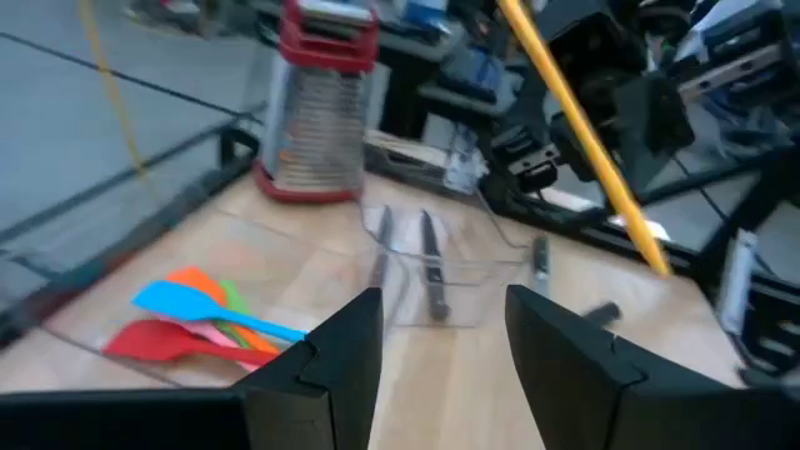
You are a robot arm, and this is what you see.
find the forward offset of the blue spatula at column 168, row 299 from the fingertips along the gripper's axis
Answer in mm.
Around 215 millimeters forward.
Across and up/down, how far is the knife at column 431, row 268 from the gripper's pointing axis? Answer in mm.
Aligning the claw with the knife at column 431, row 268 in the gripper's own frame takes 25 millimeters to the right and 170 millimeters down.
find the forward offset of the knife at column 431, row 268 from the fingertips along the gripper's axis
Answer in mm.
Around 377 millimeters forward.
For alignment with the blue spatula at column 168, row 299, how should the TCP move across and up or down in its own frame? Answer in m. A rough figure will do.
Move the gripper 0.22 meters to the left and 0.12 meters down.
